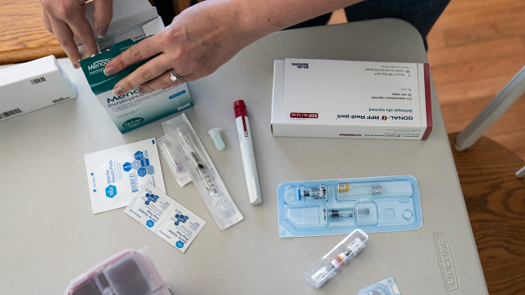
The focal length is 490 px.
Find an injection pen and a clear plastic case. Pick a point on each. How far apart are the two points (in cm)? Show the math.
Injection pen: at (247, 152), depth ≈ 68.9 cm
Clear plastic case: at (348, 206), depth ≈ 66.6 cm
Gap in the image plane ≈ 15.6 cm
Depth gap = 68.9 - 66.6 = 2.3 cm
Total distance = sqrt(gap in the image plane^2 + depth gap^2) = sqrt(15.6^2 + 2.3^2) = 15.8 cm
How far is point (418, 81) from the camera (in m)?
0.70
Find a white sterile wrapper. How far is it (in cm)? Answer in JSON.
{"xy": [201, 170], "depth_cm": 69.1}
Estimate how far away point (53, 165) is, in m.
0.71
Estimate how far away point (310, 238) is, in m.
0.65
